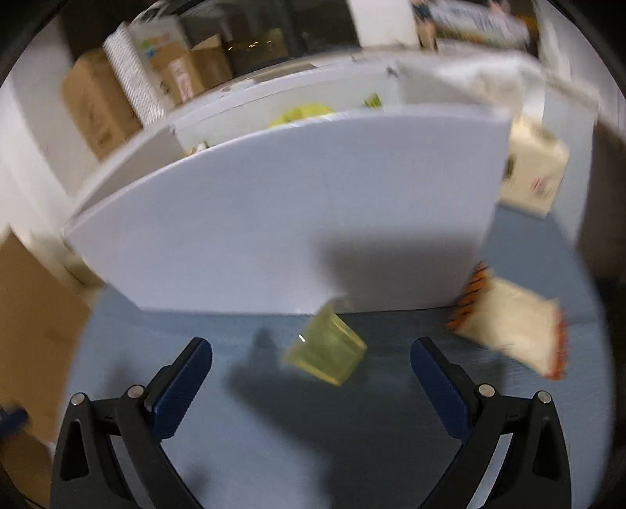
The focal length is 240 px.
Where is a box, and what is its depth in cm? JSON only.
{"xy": [294, 219], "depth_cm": 8.5}
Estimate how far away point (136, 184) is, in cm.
7.5
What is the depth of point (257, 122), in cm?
23.3
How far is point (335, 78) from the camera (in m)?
0.185
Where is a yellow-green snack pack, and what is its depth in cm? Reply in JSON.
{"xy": [327, 351], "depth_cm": 11.2}
